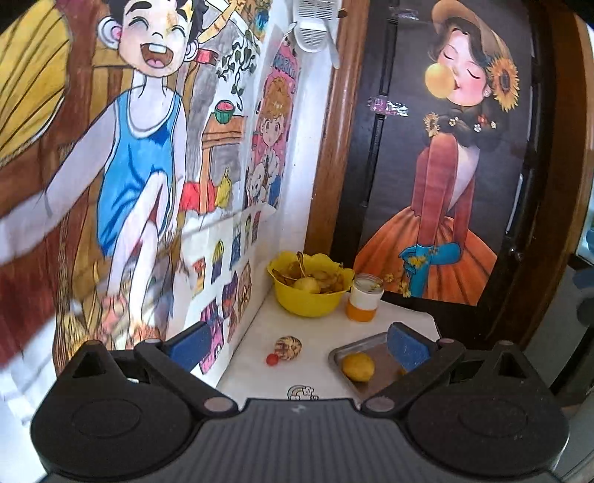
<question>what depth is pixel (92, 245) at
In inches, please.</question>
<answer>5.6 inches.</answer>
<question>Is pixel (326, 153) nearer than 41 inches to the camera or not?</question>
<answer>yep</answer>
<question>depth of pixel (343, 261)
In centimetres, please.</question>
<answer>About 102.5 centimetres.</answer>
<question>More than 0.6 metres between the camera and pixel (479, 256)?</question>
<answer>yep</answer>
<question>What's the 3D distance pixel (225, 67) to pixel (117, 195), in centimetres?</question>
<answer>It's about 19.0 centimetres.</answer>
